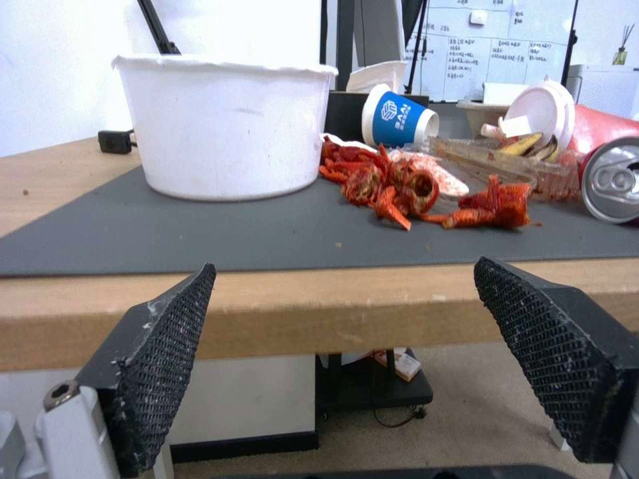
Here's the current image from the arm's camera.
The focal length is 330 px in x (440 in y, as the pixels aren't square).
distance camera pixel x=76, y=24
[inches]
26.2in
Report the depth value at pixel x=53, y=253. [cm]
18.3cm
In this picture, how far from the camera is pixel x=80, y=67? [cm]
69.4cm
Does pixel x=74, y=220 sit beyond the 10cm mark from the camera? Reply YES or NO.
YES
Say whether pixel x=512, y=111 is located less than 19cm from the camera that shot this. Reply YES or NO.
NO
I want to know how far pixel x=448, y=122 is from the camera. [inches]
113.3in
